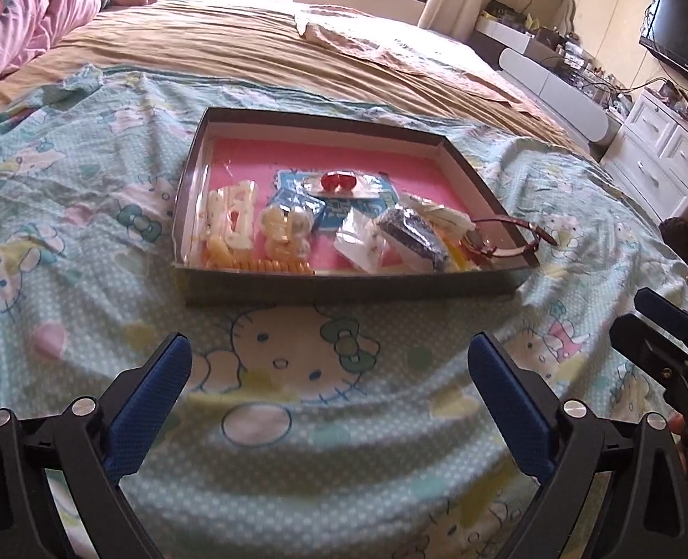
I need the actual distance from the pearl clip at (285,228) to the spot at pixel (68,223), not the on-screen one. 19.3 centimetres
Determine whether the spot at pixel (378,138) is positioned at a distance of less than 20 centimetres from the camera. Nope
